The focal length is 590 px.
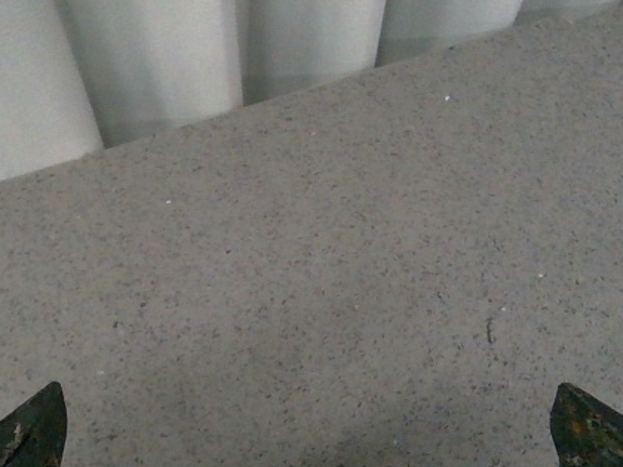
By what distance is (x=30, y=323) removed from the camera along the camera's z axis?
0.324 metres

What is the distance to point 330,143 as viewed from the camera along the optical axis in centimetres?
41.3

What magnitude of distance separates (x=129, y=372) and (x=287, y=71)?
27.6 cm

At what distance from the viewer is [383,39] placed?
0.529m

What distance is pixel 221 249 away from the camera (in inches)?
14.19

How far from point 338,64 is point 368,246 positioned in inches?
6.55

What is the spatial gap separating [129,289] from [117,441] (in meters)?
0.090

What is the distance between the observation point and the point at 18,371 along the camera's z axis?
12.14 inches

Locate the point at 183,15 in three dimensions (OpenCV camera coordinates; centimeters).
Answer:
(-8.0, -13.5, 36.7)

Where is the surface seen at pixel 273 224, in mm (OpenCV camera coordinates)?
(-24, -5, 373)

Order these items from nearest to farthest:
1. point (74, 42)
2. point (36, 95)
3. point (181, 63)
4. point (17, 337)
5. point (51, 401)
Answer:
point (51, 401), point (17, 337), point (36, 95), point (74, 42), point (181, 63)

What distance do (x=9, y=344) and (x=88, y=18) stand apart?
8.21 inches

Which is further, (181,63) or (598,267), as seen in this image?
(181,63)

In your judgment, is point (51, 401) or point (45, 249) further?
point (45, 249)

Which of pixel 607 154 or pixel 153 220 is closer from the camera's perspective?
pixel 153 220

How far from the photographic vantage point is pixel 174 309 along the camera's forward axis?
33.6 centimetres

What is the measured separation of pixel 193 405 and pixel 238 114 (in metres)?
0.212

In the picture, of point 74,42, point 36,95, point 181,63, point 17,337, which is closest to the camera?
point 17,337

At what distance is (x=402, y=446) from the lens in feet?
0.991

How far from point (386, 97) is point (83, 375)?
283 millimetres

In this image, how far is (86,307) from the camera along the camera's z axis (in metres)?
0.332

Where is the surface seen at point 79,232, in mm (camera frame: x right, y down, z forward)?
(-147, -1, 361)

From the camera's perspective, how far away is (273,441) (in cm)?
29.8
